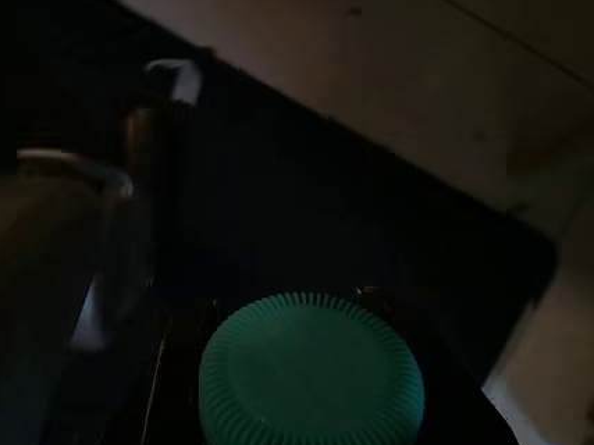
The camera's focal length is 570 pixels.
Give me the range from the camera to the green-capped bottle at x=309, y=408. Answer: Around 64 mm
Which is closer: pixel x=401, y=11, pixel x=260, y=360? Answer: Pixel x=260, y=360
Can you estimate how far pixel x=148, y=50 is from the green-capped bottle at x=309, y=408? Answer: Around 589 mm
Any idea how far pixel x=593, y=191 is from pixel x=260, y=360? Answer: Around 688 mm
Pixel x=593, y=191 vs pixel x=287, y=420: how much deeper into the scene is the first? Answer: Around 605 mm
So how far away from us is pixel x=148, y=50 in this picture? Answer: Around 592 mm
I'm wondering how far pixel x=287, y=420 is from pixel x=401, y=11. Answer: Around 629 mm
At what distance from the camera does pixel x=433, y=21 appear? Answer: Around 633 mm
